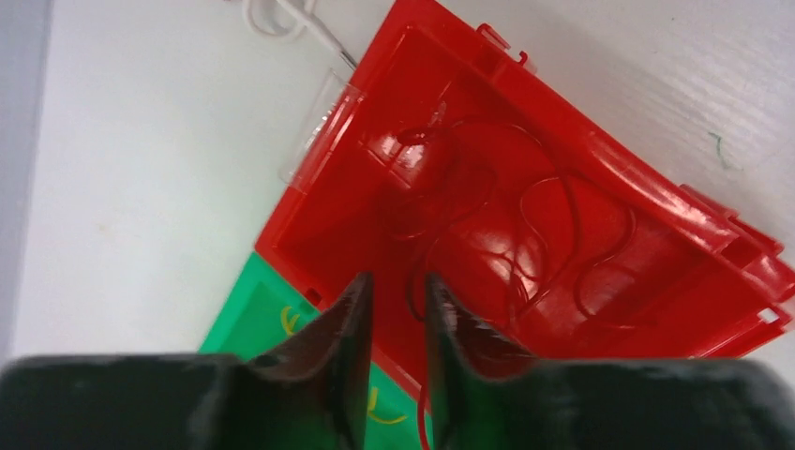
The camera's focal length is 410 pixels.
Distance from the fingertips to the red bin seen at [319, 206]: 4.6 cm.
